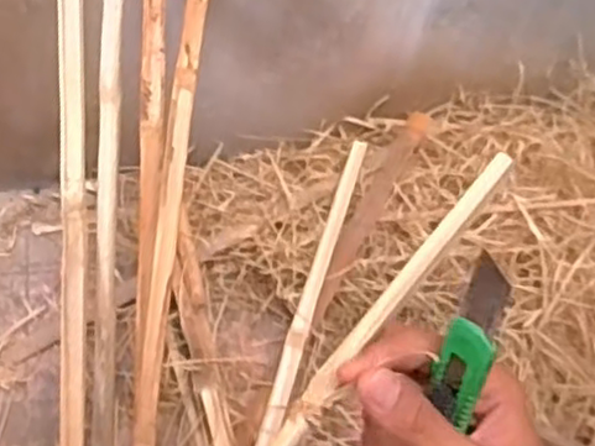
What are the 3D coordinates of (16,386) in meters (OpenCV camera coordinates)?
(-0.378, 0.219, 1.008)

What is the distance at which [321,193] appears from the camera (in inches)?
44.79

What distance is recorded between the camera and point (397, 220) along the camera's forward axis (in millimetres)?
1083

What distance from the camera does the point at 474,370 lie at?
377 mm

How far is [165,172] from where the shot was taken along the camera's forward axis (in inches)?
33.69

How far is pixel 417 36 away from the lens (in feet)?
3.591

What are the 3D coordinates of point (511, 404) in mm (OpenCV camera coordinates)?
(91, 80, 398)

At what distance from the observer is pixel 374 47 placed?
1.098 m

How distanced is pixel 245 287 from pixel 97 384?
29.9cm

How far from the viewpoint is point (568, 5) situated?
110.1cm

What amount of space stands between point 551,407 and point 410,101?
17.22 inches

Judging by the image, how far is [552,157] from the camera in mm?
1107

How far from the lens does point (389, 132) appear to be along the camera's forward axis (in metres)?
1.191

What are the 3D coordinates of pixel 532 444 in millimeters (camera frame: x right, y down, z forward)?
(99, 96, 396)
